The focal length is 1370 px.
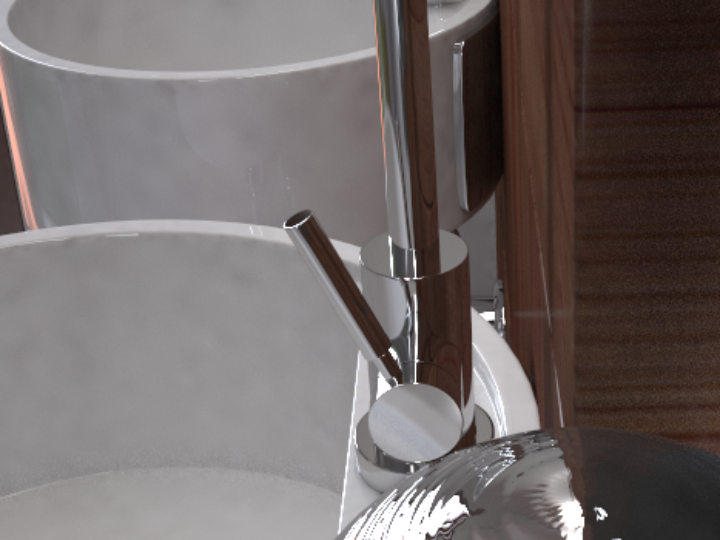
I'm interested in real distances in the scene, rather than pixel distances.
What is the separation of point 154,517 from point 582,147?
0.51 m

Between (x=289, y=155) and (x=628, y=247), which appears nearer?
(x=628, y=247)

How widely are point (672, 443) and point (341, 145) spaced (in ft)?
2.60

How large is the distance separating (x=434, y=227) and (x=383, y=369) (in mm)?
58

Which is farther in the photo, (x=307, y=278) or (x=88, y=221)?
(x=88, y=221)

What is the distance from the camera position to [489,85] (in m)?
1.06

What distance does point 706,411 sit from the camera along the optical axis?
1.16 ft

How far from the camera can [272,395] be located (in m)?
0.77

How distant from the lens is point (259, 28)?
52.7 inches

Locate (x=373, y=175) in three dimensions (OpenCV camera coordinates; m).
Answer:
(0.01, -0.07, 1.01)

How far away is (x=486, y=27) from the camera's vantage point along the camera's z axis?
104 centimetres

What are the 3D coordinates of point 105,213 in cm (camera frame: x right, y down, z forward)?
(-19, -4, 102)

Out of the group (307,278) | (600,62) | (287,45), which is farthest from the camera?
(287,45)

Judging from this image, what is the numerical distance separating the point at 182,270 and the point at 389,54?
1.00 feet

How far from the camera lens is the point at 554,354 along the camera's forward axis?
1.47ft

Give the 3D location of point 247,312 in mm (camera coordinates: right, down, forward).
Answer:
(-61, 23, 749)

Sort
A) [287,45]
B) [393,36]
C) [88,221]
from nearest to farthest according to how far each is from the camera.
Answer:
[393,36]
[88,221]
[287,45]

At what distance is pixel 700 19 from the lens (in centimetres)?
30

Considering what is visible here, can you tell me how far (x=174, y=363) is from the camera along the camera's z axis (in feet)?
2.55

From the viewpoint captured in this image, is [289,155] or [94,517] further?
[289,155]

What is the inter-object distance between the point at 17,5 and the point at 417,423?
0.77 m

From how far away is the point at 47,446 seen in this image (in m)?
0.80

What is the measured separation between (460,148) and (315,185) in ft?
0.42
